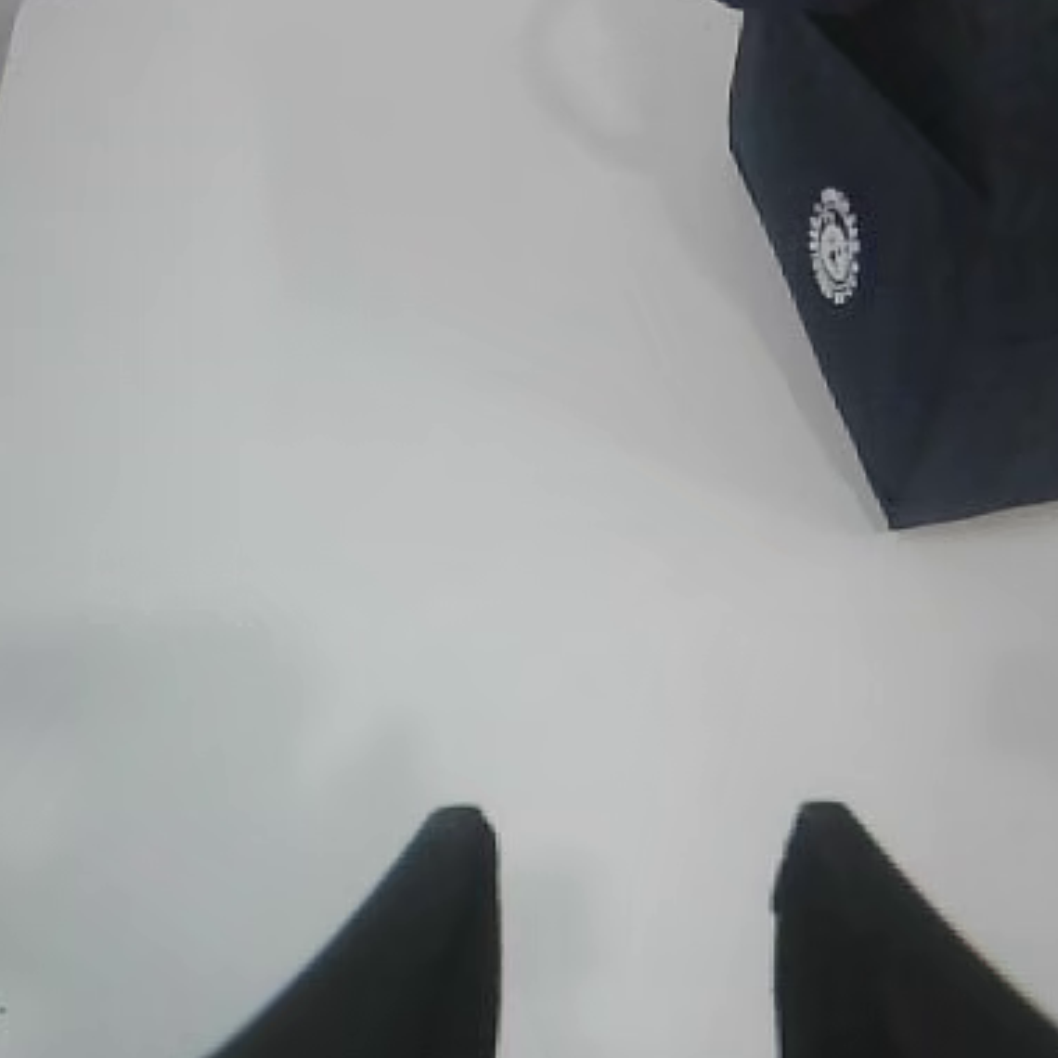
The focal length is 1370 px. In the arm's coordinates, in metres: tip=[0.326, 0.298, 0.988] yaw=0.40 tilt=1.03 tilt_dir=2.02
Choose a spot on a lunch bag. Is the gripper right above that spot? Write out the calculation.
Lunch bag: at (1025, 199)
Going straight down, the gripper lands: below the image
Offset right in the image ≈ 0.087 m
Offset up in the image ≈ 0.224 m
Image right, in the arm's axes = (cos(yaw), sin(yaw)) = (cos(0.40), sin(0.40)) = (0.921, 0.389)
Image up, in the arm's axes = (-sin(yaw), cos(yaw)) = (-0.389, 0.921)
Move = offset right · image right + offset up · image up = 0.087 · (0.921, 0.389) + 0.224 · (-0.389, 0.921) = (-0.007, 0.240) m
Goal = tip + move = (0.326, 0.298) + (-0.007, 0.240) = (0.319, 0.538) m
Length of the move = √((-0.007)² + 0.240²) = 0.240 m
Lined up (within 0.02 m)? 0.240 ≥ 0.02, so no
